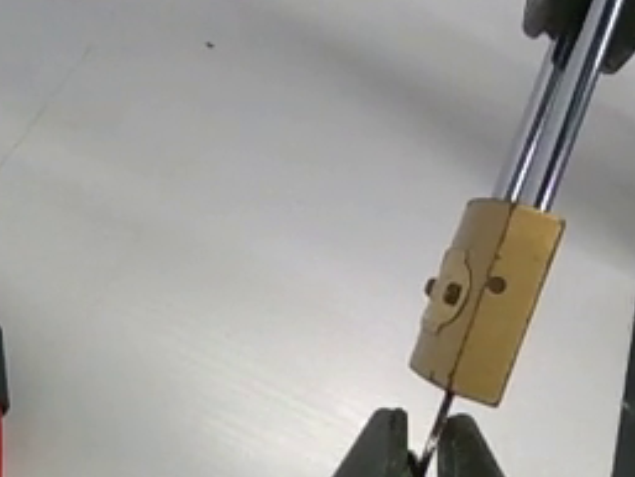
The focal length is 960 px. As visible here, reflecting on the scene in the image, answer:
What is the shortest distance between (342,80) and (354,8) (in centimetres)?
4.6

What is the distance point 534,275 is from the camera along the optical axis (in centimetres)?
12.0

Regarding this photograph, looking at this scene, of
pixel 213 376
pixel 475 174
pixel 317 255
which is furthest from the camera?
pixel 475 174

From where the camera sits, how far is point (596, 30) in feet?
0.42

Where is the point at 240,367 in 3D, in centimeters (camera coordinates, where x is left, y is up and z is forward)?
(2.4, -4.2, 31.7)

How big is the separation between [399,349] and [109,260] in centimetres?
10.3

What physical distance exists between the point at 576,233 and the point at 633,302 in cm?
3.8

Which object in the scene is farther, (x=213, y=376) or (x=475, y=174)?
(x=475, y=174)

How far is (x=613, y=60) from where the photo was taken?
13.5 centimetres

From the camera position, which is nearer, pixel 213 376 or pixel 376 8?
pixel 213 376

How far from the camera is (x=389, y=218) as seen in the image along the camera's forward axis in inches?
14.72

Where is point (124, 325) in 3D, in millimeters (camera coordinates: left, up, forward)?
(60, -28, 312)

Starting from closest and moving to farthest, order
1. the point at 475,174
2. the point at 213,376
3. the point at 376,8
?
the point at 213,376
the point at 475,174
the point at 376,8

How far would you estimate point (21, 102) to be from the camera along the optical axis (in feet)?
1.14

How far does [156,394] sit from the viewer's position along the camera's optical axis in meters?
0.30

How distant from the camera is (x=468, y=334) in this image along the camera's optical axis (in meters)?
0.12

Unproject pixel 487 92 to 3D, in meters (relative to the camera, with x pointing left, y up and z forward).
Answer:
(-0.078, 0.066, 0.435)

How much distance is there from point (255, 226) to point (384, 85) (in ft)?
0.33

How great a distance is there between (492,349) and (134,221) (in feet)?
0.76

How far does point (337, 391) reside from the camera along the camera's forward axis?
324mm

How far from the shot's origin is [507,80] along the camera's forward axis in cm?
44.5

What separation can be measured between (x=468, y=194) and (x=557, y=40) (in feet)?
0.86
